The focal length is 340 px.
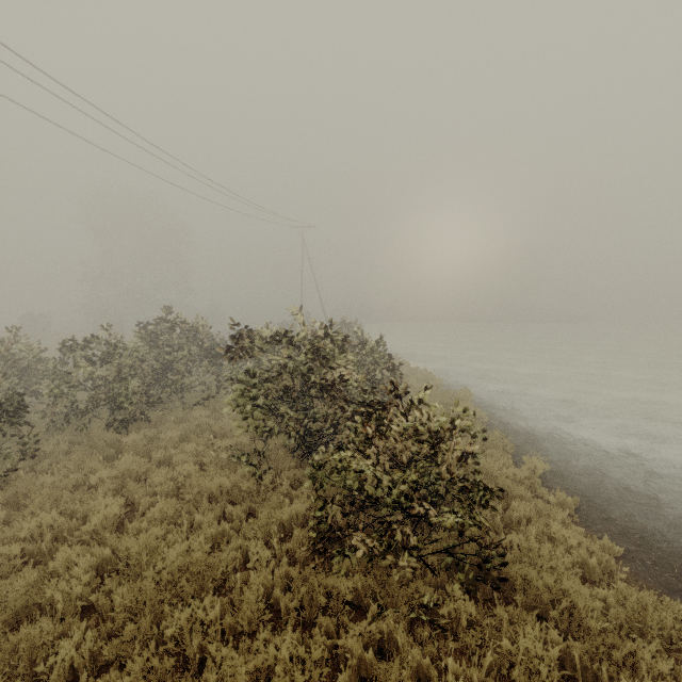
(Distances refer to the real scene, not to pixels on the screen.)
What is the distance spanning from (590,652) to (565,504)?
3.43m

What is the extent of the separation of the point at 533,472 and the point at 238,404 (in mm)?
6653

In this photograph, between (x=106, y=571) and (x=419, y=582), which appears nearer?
(x=419, y=582)

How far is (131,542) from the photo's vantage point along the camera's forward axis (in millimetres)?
5129

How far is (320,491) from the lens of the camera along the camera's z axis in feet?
22.0

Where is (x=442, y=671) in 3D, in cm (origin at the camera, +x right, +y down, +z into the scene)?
(116, 377, 388)

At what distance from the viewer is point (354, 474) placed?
4.90 meters

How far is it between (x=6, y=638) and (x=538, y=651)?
618 cm

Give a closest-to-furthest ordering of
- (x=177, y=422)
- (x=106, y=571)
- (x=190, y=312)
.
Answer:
1. (x=106, y=571)
2. (x=177, y=422)
3. (x=190, y=312)

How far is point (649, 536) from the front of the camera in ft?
19.9

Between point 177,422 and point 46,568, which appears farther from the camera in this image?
point 177,422

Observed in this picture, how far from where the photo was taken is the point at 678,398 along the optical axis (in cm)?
1516

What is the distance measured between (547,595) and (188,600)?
15.5ft

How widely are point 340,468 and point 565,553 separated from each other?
394 centimetres

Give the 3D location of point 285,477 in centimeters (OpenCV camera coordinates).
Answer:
(-118, 288, 718)

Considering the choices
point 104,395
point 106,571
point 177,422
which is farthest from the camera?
point 177,422

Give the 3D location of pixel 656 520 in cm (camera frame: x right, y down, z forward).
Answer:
(603, 343, 651)

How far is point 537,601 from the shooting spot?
4562 millimetres

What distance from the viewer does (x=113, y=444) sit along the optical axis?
916 centimetres

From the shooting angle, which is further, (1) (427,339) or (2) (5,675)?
(1) (427,339)

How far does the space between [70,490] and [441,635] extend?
7.87 meters
